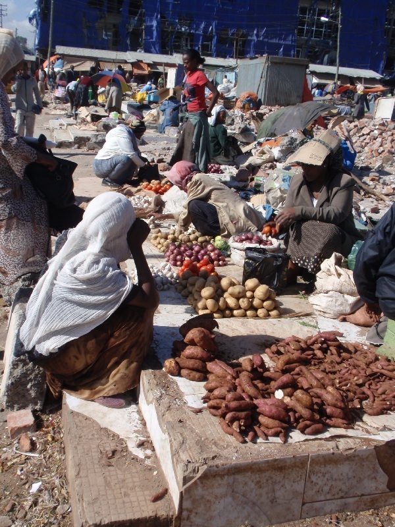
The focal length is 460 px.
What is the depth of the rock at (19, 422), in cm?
282.2
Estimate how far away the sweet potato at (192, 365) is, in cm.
276.0
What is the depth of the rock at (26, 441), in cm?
270.8
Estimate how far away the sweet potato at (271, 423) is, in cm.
228.1
